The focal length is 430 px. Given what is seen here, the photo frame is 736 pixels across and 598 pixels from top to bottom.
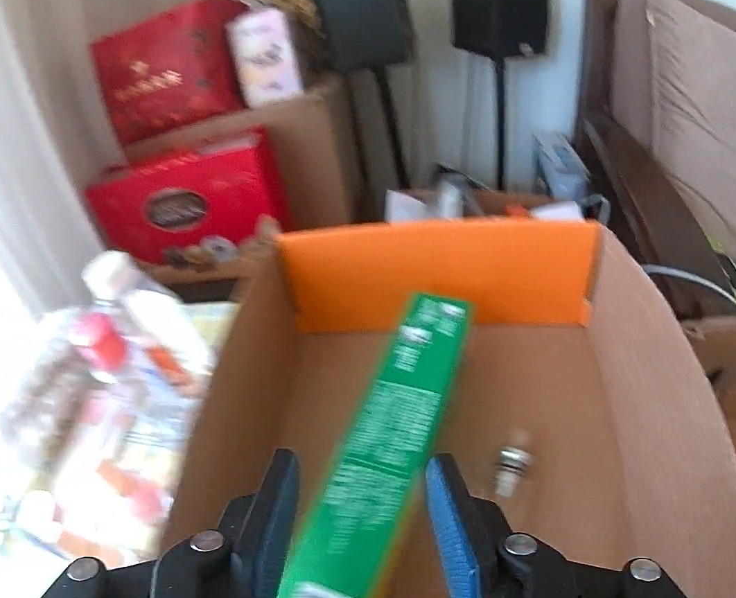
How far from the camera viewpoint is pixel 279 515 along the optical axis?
8.4 cm

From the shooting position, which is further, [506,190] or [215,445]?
[506,190]

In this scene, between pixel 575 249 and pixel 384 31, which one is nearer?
pixel 575 249

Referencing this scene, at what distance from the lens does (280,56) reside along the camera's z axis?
24.08 inches

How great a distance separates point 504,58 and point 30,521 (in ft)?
3.112

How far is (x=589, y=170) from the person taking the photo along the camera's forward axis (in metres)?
0.778

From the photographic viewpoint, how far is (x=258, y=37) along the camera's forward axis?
1.923ft

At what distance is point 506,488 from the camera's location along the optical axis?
0.223 metres

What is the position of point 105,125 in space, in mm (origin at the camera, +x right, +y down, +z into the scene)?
(-453, -320, 605)

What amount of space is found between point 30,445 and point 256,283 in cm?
24.7

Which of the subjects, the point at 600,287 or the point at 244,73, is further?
the point at 244,73

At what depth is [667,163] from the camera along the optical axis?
0.602 metres

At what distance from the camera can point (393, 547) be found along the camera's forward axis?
0.575ft

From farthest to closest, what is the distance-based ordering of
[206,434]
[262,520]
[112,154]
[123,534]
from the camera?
[112,154], [123,534], [206,434], [262,520]

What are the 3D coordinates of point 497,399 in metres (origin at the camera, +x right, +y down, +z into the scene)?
(0.091, 0.069, 0.283)

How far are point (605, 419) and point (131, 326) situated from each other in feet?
1.065

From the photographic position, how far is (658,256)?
0.415 metres

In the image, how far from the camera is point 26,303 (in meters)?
0.427

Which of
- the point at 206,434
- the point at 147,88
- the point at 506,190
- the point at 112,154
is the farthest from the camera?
the point at 506,190

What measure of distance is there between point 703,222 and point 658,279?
33.4cm

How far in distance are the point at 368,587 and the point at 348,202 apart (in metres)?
0.676

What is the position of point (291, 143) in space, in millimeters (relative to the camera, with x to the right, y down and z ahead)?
(-123, -256, 662)

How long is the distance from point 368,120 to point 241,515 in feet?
3.115
